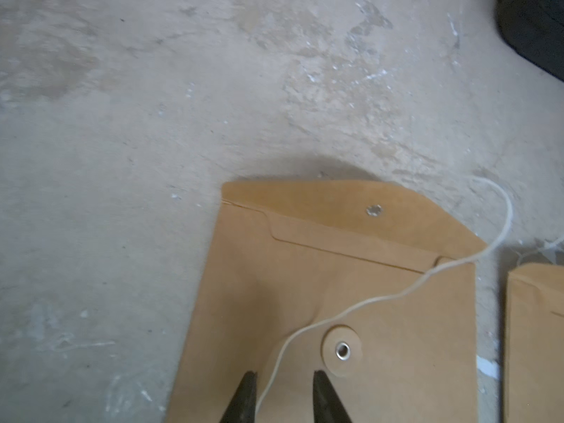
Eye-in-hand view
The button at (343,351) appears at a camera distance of 13.5 centimetres.
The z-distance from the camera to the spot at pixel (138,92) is 15.4 centimetres.
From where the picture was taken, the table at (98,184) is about 13.7 centimetres away.
